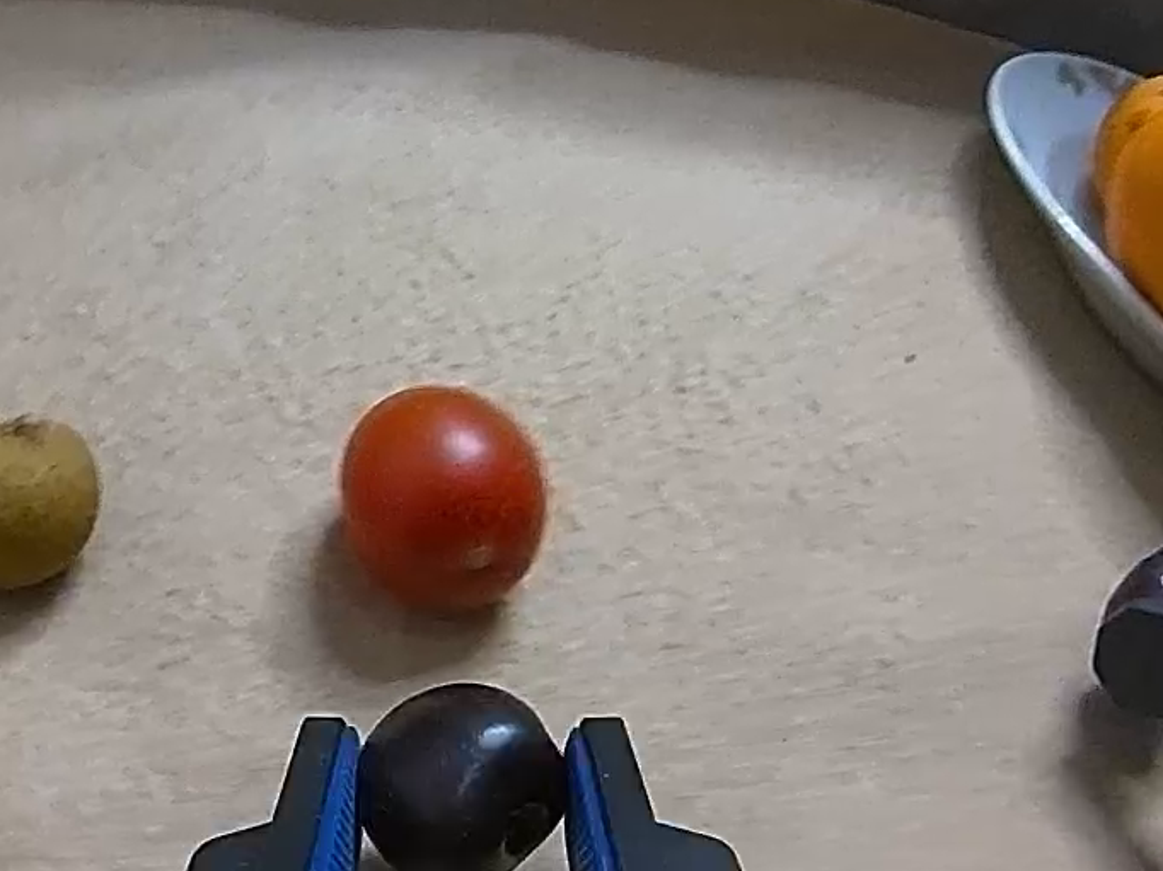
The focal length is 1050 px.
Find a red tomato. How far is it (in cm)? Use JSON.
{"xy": [442, 474], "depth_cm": 14.1}
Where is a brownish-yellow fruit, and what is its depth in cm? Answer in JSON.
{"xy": [5, 496], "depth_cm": 13.2}
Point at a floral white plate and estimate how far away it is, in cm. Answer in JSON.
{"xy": [1047, 104], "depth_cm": 26.7}
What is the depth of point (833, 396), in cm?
19.8
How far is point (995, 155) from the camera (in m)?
0.273
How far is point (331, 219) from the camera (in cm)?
20.1
